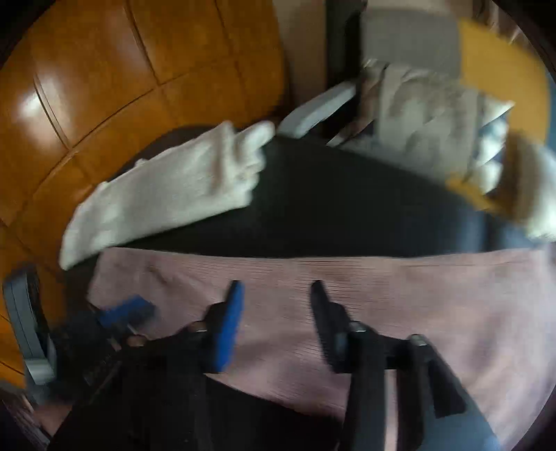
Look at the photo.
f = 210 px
the grey armrest at 320,107 distance from viewpoint	0.475 m.
the surface at 102,305 distance from viewpoint	0.203 m.
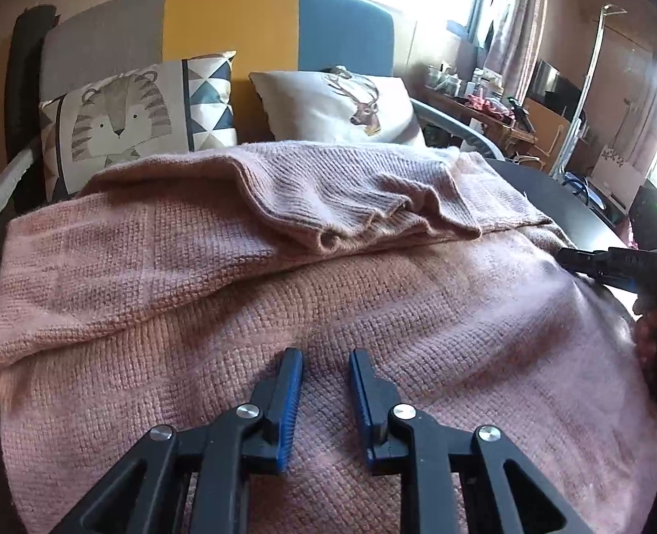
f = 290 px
the pink knitted sweater at 188,273 distance from viewpoint	0.121 m.
the sleeve at 328,188 distance from viewpoint	0.170 m.
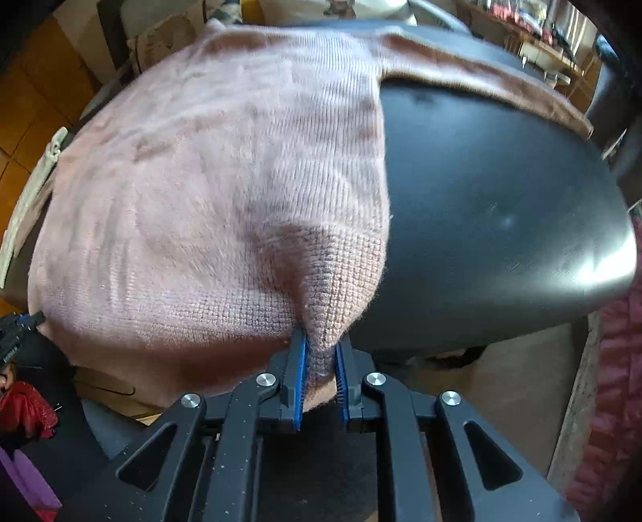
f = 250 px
the bare table at 501,201 distance from viewpoint	0.151 m.
the surface at 428,199 distance from viewpoint	0.157 m.
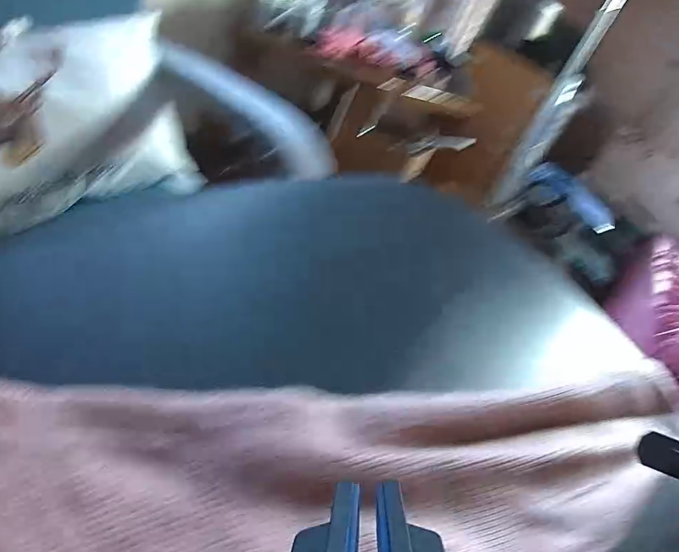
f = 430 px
the dark round table at 237,282 distance from viewpoint	0.232 m.
the pink knit garment at 132,505 distance from viewpoint	0.113 m.
